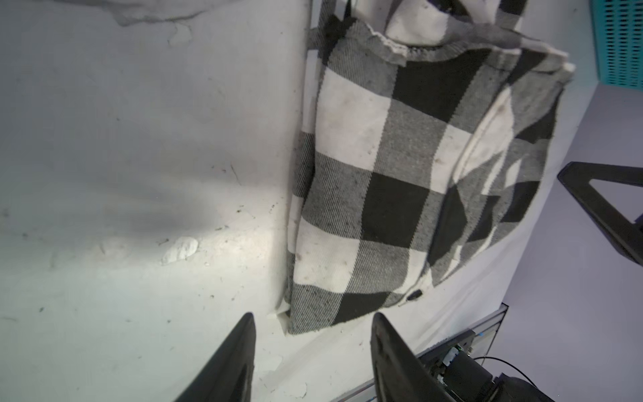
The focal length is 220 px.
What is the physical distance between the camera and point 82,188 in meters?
0.091

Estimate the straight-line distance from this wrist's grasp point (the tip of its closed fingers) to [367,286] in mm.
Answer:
66

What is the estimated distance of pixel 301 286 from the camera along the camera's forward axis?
144mm

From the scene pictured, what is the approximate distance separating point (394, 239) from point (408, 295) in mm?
55

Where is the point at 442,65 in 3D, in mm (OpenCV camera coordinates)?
(63, -62, 113)

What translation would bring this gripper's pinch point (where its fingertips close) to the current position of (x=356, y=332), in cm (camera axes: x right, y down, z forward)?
(4.1, 7.9, 13.9)

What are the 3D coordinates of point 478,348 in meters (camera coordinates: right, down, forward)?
(0.393, 0.341, 0.549)

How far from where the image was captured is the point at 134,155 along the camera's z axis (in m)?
0.097

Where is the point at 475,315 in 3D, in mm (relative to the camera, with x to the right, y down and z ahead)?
(320, 223, 457)

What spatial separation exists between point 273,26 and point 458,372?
521mm

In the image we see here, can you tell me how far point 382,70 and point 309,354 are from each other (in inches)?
8.41

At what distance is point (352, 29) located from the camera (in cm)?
9.8

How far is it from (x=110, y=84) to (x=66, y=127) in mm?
22

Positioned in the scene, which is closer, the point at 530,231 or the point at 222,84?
the point at 222,84

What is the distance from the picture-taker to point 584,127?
482 millimetres

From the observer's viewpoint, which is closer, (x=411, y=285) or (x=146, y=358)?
(x=146, y=358)

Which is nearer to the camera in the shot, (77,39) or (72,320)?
(77,39)

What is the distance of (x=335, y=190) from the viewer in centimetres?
12.6

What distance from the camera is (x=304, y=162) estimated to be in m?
0.133

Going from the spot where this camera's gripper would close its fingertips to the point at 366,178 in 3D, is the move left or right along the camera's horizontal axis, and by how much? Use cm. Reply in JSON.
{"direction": "right", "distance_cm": 2.9}

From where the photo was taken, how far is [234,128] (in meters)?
0.116

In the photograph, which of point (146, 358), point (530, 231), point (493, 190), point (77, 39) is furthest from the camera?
point (530, 231)

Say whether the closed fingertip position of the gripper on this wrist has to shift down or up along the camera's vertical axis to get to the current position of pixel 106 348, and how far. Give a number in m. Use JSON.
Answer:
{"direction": "down", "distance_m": 0.020}

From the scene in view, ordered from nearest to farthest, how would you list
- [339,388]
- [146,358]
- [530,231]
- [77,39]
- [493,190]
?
[77,39] → [146,358] → [493,190] → [339,388] → [530,231]

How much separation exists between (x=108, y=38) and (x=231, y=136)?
0.053 m

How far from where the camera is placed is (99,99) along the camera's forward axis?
8.7cm

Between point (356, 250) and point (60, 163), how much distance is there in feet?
0.458
